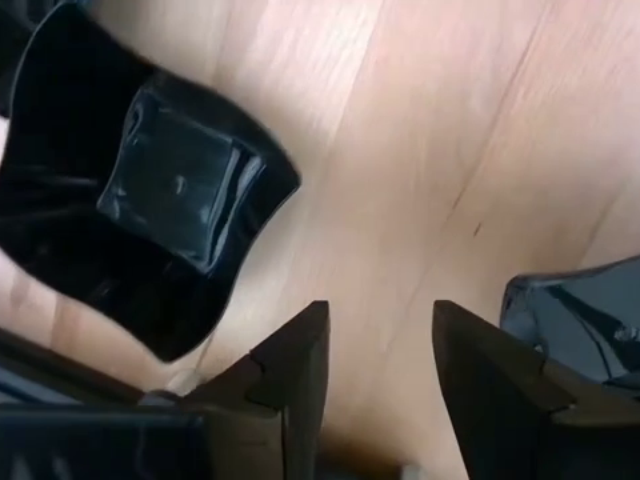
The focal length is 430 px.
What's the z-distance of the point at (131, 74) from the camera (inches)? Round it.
5 inches
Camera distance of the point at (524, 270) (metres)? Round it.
0.15 metres
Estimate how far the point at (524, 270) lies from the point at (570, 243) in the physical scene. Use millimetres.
17 millimetres
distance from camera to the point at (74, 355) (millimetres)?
199 millimetres
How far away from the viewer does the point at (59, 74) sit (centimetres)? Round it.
13 centimetres
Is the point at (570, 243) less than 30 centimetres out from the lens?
Yep
